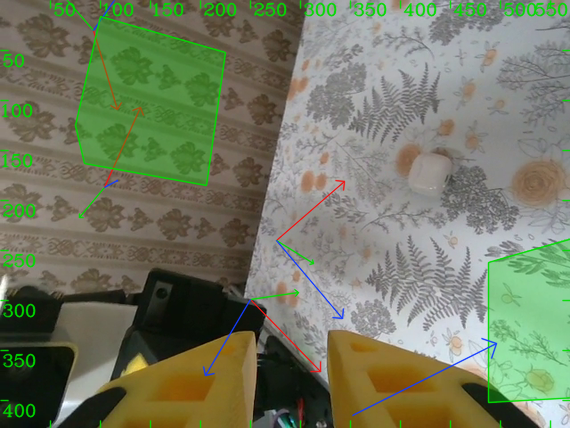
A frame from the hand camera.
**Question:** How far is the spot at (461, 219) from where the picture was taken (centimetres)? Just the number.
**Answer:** 35

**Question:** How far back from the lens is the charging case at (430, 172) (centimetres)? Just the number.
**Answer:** 37

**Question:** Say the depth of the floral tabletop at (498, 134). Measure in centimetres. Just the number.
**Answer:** 33

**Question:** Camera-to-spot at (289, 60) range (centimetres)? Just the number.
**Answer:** 79

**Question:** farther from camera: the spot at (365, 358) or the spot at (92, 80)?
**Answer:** spot at (92, 80)

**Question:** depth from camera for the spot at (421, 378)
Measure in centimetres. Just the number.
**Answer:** 7

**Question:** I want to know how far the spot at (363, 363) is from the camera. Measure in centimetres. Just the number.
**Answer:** 7

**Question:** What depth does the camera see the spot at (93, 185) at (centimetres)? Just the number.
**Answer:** 65

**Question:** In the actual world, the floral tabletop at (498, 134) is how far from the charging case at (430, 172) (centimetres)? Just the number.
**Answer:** 7

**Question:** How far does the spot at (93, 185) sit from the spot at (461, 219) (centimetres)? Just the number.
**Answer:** 62

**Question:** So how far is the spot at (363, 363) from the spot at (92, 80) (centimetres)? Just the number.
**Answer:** 71

